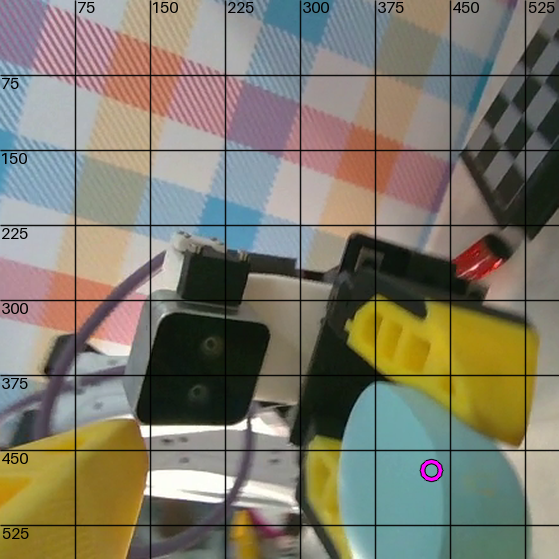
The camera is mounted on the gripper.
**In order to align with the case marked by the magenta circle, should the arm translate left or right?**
The answer is right.

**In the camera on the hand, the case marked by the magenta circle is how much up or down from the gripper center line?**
Around 0.3 inches down, I think.

